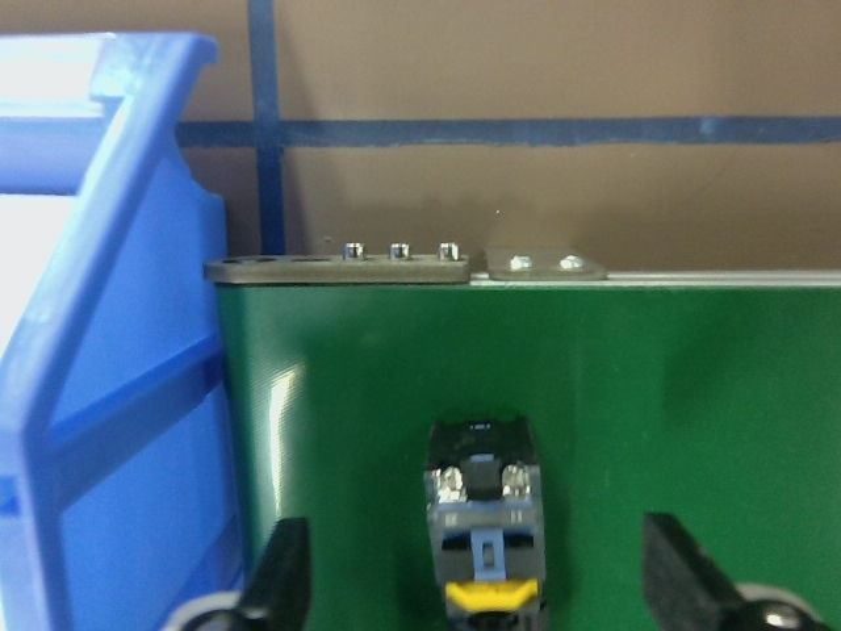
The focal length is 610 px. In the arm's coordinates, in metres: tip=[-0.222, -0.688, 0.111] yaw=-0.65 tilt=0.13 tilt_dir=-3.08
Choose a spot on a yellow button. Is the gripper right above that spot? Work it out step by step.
Yellow button: at (506, 594)
Spot straight below the gripper: (472, 512)
Error right in the picture ≈ 0.010 m
Error up in the picture ≈ -0.029 m
Picture right, in the arm's axes = (cos(yaw), sin(yaw)) = (cos(-0.65), sin(-0.65)) = (0.796, -0.605)
Picture up, in the arm's axes = (-sin(yaw), cos(yaw)) = (0.605, 0.796)
Move = error right × picture right + error up × picture up = 0.010 × (0.796, -0.605) + (-0.029) × (0.605, 0.796) = (-0.010, -0.029) m
Goal = tip + move = (-0.222, -0.688) + (-0.010, -0.029) = (-0.232, -0.717) m
Distance to move = √((-0.010)² + (-0.029)²) = 0.031 m
Lined up (within 0.02 m)? 0.031 ≥ 0.02, so no
